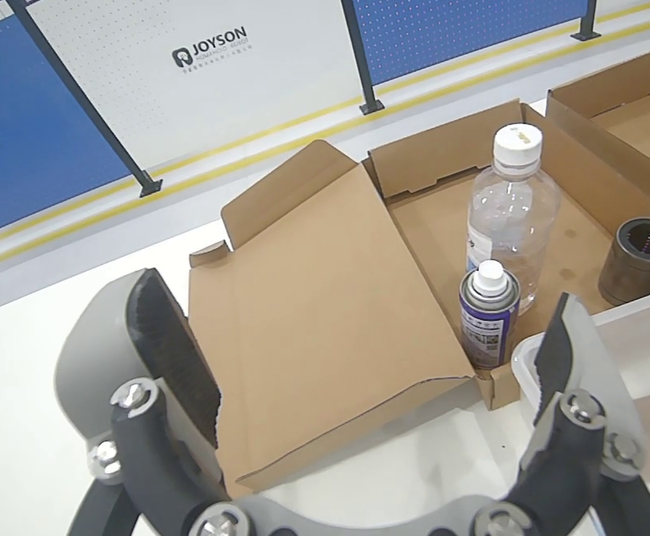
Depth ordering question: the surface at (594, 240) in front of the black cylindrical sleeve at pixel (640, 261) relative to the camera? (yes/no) no
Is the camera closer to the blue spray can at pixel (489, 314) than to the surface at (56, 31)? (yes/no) yes
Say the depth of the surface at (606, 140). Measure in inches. 15.3
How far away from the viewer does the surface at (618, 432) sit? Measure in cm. 7.7
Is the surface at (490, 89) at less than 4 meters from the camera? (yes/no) yes
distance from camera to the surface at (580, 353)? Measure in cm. 8.9
